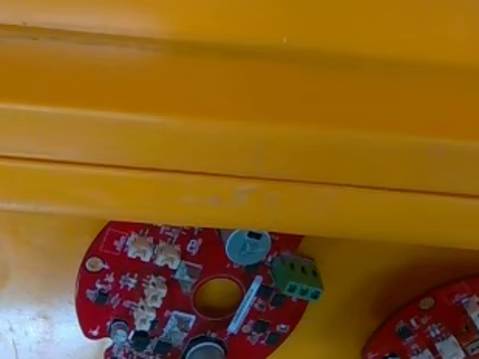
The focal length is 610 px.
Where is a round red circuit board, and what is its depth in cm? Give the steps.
Location: (135, 277)
Endpoints: (76, 297), (302, 314)
Size in the image = √((302 - 76)² + (314 - 297)²) = 227 px
True size ≈ 8.9 cm
Depth = focal length × true size / size in the image = 610 × 8.9 / 227 = 23.9 cm
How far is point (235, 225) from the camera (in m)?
0.163
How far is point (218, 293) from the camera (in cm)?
24.0
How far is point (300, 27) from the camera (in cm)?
21.1
